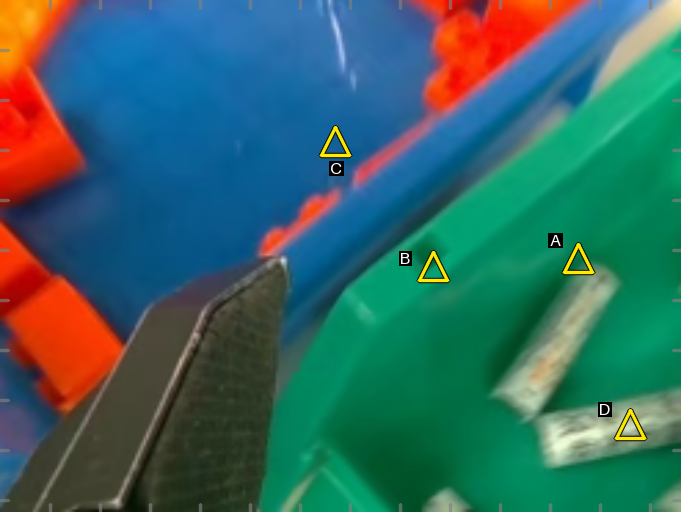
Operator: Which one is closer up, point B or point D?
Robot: point B
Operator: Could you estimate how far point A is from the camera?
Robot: about 8.7 in
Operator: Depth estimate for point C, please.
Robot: about 9.9 in
